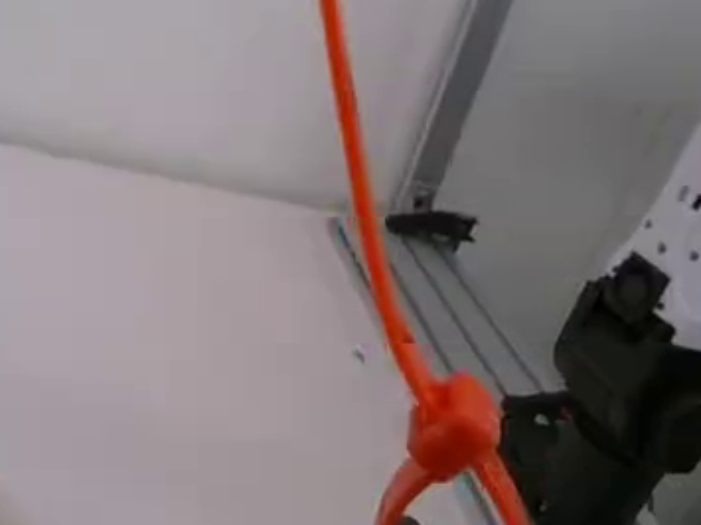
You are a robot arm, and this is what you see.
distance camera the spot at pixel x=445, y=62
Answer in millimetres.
894 millimetres
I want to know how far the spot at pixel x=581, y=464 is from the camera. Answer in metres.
0.445 metres
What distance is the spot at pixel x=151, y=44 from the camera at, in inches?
32.5 inches
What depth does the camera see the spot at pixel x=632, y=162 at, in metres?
1.003 metres
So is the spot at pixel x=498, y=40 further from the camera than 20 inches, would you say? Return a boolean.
true
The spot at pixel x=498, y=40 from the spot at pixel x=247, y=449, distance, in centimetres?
57.3 centimetres
